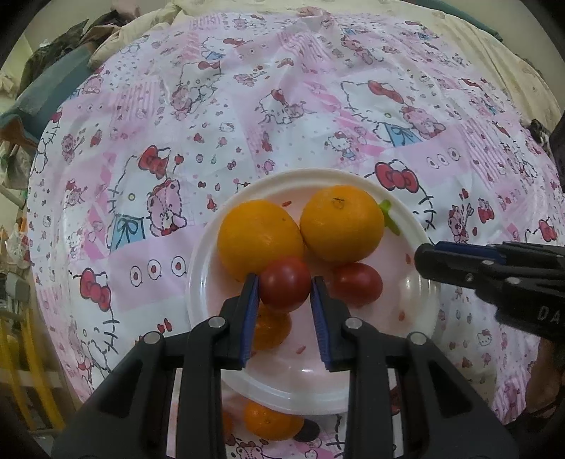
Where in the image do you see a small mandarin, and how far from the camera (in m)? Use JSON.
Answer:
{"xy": [271, 328], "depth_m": 0.129}

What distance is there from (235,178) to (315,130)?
105mm

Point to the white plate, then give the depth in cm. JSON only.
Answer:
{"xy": [420, 230], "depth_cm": 15.7}

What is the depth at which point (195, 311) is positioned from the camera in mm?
143

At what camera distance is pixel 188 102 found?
265 mm

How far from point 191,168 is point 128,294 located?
0.453ft

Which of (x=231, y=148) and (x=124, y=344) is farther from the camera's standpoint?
(x=231, y=148)

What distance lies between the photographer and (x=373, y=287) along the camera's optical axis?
14.5 centimetres

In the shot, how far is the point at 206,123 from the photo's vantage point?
0.220 m

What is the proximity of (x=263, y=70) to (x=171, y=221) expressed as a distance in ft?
0.868

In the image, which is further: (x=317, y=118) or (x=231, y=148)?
(x=317, y=118)

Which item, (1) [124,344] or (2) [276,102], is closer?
(1) [124,344]

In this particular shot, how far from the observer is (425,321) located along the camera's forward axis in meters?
0.128

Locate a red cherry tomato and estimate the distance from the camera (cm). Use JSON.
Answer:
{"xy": [284, 284], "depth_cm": 10.6}

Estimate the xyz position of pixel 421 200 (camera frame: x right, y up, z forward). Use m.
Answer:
(0.133, 0.025, 0.178)

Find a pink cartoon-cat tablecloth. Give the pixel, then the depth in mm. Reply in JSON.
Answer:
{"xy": [247, 106], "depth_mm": 230}

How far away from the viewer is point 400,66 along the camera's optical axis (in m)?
0.268

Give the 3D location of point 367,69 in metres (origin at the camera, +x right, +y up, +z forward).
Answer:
(0.134, 0.251, 0.262)

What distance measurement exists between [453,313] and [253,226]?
0.183 m

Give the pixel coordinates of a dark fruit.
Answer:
(307, 431)

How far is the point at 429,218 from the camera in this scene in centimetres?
17.2

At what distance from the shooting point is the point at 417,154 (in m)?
0.199
